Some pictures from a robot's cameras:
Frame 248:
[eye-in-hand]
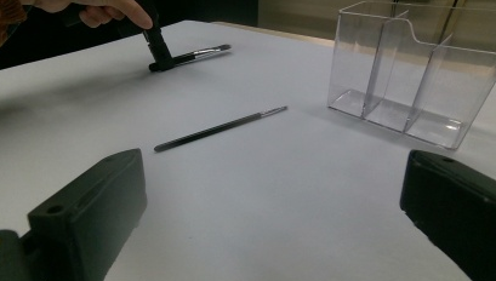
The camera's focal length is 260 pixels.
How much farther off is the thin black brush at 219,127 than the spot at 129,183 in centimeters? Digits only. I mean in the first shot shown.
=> 19.7
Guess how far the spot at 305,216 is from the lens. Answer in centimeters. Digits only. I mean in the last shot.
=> 18.4
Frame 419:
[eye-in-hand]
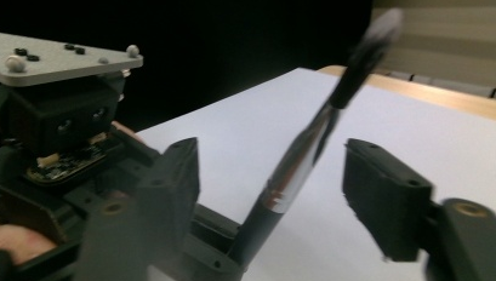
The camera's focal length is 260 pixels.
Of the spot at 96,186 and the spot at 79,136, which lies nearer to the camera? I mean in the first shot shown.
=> spot at 96,186
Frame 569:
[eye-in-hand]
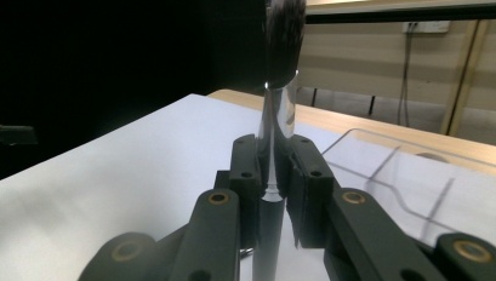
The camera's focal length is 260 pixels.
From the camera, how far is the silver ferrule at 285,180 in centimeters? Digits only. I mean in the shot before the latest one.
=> 9.0
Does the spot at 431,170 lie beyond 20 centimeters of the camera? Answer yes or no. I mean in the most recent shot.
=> Yes
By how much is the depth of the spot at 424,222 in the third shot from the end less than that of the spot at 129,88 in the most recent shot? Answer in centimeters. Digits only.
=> 84.4
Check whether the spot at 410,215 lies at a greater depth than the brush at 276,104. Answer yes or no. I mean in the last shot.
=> Yes
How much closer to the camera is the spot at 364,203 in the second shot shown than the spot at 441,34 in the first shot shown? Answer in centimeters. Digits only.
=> 15.1
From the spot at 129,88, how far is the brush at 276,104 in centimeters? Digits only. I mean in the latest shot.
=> 95.8
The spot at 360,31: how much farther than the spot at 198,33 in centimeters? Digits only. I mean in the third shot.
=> 20.4
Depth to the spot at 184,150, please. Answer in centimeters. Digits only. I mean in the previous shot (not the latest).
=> 9.2
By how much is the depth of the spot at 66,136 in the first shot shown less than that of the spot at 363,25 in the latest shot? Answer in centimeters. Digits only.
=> 103.8
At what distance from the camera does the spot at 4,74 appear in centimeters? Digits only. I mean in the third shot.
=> 66.4
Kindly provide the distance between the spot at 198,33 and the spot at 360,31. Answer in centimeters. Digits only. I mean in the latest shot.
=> 82.5
